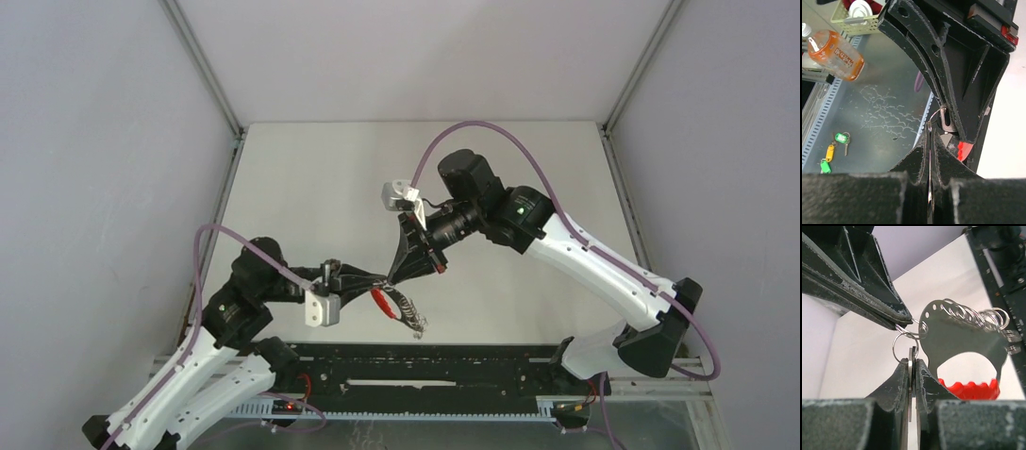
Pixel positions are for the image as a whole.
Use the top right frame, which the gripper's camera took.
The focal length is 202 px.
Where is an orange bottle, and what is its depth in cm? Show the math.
Location: (836, 53)
Endpoints: (819, 63), (840, 34)
Size in pixels = √((840 − 819)² + (63 − 34)²) = 36 px
Physical size ≈ 9.8 cm
Depth = focal length × physical size / size in pixels = 202 × 9.8 / 36 = 55.0 cm
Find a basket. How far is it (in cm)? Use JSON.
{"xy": [855, 21], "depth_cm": 63.2}
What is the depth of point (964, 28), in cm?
14.3
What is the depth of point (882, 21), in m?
0.147
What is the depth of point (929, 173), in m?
0.077
